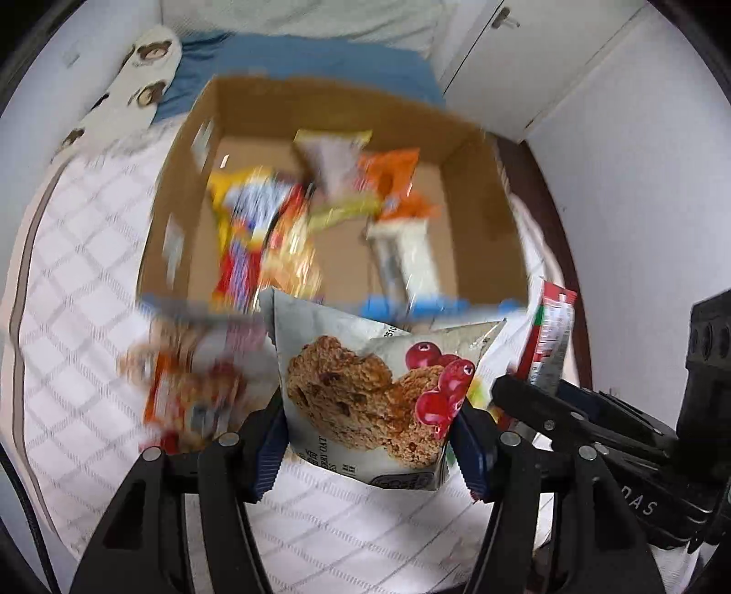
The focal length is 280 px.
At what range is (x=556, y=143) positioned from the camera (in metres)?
1.465

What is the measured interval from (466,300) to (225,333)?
28.0cm

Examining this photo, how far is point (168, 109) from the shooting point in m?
0.620

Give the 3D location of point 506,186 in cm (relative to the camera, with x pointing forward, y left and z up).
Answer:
(27.0, -15.9, 14.1)

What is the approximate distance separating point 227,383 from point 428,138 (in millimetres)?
387

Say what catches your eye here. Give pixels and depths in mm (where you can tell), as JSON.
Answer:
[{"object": "red packet", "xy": [551, 333]}, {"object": "white quilted bedspread", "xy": [82, 283]}, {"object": "patterned pillow", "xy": [136, 92]}, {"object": "grey cookie packet", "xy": [365, 392], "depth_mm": 83}, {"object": "blue sheet", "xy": [319, 60]}, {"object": "open cardboard box", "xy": [182, 192], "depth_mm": 209}]

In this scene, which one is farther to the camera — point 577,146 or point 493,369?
point 577,146

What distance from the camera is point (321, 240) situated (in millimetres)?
306

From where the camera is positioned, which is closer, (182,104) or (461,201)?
(461,201)

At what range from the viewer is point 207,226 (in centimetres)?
26.8

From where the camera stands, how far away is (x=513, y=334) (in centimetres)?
36.9

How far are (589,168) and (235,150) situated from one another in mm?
2077

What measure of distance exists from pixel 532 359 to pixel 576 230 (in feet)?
6.707

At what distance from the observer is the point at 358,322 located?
0.083 meters

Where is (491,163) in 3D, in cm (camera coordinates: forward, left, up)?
(28.0, -14.8, 17.5)

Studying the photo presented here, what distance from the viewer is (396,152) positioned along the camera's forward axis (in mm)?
330

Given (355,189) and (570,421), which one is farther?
(355,189)

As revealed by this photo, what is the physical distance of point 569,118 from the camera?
1.253 meters
